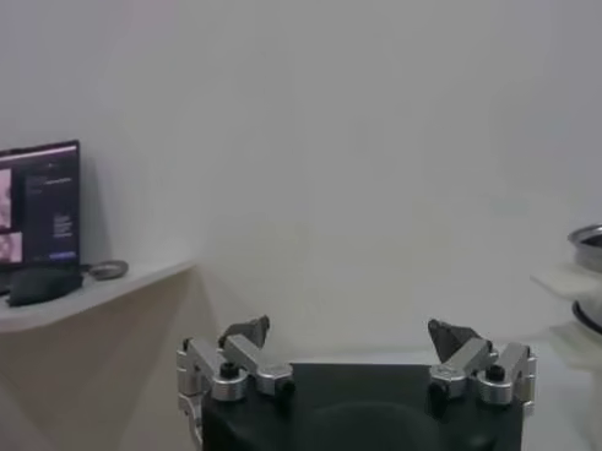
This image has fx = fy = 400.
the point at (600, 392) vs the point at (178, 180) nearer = point at (600, 392)
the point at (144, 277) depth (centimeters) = 64
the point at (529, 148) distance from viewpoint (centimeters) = 63
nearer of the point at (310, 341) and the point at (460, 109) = point at (460, 109)
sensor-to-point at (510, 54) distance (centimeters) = 63
